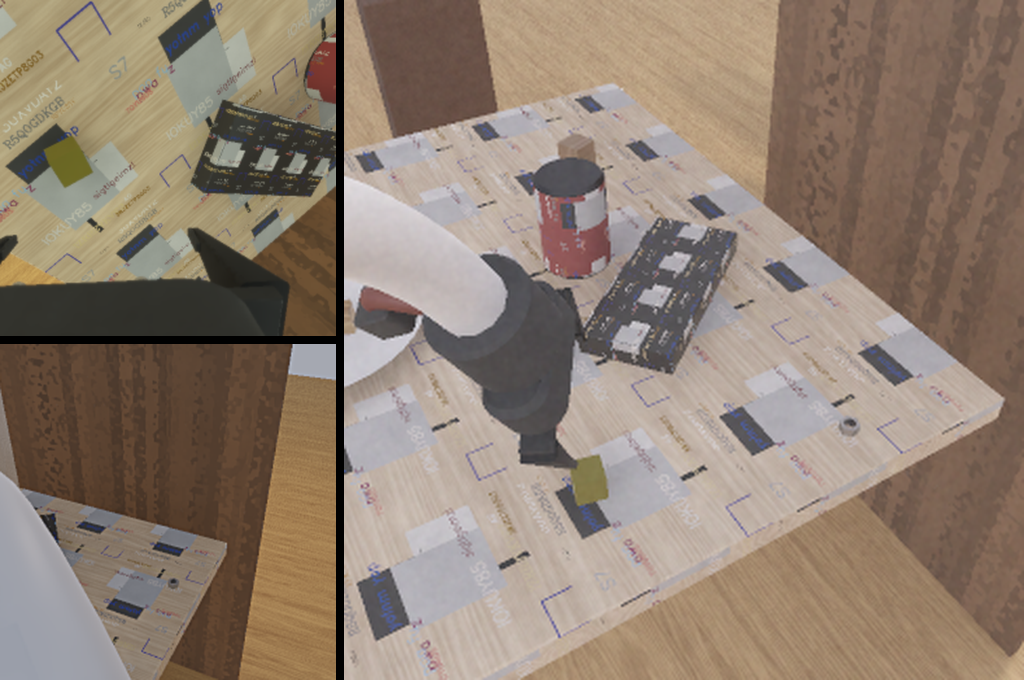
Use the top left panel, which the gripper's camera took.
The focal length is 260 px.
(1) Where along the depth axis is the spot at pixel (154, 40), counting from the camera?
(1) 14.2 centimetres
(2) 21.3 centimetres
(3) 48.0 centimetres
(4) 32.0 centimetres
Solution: (2) 21.3 centimetres
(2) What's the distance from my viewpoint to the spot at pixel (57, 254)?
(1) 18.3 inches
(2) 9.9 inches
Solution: (2) 9.9 inches
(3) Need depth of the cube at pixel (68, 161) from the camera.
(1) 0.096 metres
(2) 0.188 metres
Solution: (2) 0.188 metres
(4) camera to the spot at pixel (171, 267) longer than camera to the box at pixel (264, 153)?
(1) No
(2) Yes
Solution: (2) Yes
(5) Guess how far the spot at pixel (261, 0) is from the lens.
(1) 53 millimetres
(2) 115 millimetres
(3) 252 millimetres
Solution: (3) 252 millimetres
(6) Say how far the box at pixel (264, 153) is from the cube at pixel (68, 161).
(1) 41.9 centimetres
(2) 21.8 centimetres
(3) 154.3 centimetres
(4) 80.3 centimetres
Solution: (2) 21.8 centimetres
